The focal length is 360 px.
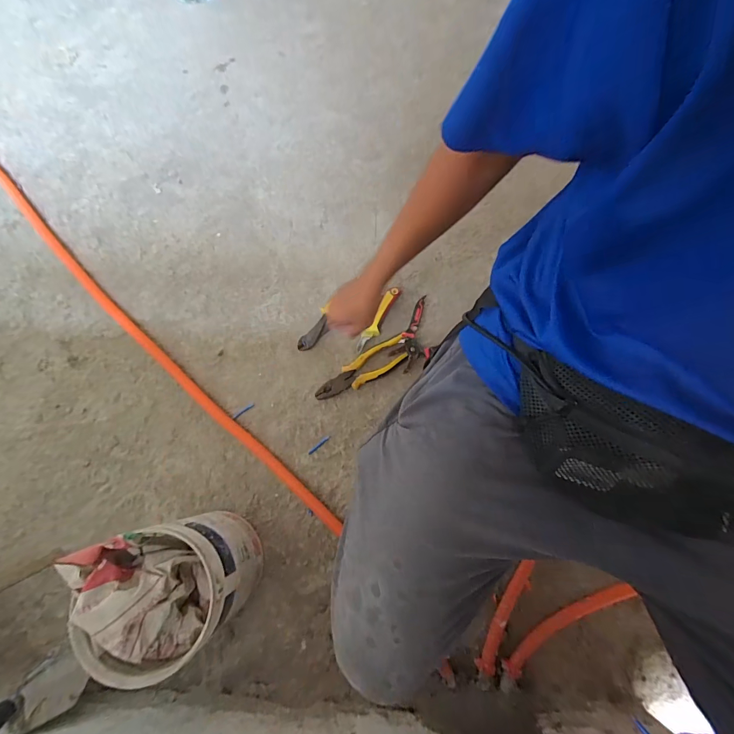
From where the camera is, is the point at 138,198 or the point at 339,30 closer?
the point at 138,198

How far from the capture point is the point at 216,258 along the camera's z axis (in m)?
0.790

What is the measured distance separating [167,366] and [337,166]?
61.5 cm

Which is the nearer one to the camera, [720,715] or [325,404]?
[720,715]

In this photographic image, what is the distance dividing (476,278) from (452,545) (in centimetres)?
59.5

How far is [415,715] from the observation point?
1.673 ft

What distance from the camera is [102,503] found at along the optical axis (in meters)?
0.650

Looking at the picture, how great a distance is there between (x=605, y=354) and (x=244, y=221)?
771 mm

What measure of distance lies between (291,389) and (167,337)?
28.8 cm

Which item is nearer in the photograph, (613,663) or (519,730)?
(519,730)

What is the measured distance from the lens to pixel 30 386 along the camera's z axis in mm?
707

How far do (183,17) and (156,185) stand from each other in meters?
0.598

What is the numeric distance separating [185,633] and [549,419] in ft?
1.678

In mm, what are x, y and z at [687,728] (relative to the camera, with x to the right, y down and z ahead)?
(473, 535, 527)

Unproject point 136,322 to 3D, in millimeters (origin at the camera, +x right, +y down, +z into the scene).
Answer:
(-481, -94, 746)

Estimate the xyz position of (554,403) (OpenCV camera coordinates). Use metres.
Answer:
(0.173, 0.034, 0.330)

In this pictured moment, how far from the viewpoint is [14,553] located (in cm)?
62.7

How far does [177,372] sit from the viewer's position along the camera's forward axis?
0.717 meters

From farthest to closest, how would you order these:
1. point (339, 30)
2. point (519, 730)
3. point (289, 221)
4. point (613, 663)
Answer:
point (339, 30)
point (289, 221)
point (613, 663)
point (519, 730)

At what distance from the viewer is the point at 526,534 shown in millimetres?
359

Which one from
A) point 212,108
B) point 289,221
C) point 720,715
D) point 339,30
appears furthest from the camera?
point 339,30

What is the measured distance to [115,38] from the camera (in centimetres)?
101.3

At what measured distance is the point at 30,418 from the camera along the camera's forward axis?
69.0 cm
